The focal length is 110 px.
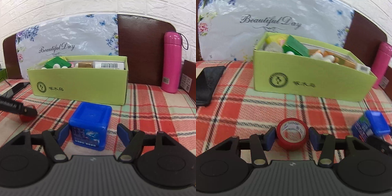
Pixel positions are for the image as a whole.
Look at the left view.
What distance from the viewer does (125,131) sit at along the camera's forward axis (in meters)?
0.108

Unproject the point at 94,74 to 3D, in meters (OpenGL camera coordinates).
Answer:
(-0.007, 0.051, -0.237)

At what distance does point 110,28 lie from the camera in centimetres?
32.2

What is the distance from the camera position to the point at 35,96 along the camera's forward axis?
314 millimetres

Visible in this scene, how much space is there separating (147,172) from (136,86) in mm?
331

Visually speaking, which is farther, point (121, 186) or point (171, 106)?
point (171, 106)

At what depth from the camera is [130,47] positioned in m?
0.340

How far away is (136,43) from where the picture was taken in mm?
329

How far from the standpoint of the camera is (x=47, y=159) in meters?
0.051

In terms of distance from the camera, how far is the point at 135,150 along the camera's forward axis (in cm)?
6.5

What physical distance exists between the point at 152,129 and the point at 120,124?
0.371ft

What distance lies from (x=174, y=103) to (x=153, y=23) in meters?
0.266

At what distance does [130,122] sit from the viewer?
22.2 centimetres

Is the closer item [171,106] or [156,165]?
[156,165]

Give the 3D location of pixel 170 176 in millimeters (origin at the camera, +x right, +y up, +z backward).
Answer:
(36, -38, -36)

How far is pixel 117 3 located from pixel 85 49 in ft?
0.713

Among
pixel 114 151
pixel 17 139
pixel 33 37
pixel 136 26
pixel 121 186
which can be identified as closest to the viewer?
pixel 121 186
